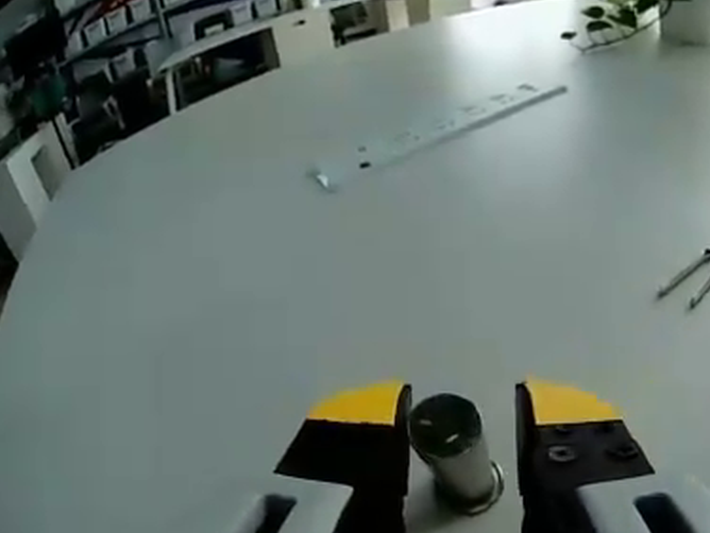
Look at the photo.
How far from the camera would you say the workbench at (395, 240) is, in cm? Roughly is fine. That's 26 cm.
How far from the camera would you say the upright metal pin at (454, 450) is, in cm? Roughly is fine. That's 9 cm.
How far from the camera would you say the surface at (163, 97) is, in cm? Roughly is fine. That's 376 cm.
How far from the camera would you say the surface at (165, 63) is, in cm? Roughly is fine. That's 243 cm.
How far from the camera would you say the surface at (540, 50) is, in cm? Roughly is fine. That's 51 cm.
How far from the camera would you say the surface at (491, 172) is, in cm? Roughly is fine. That's 29 cm.
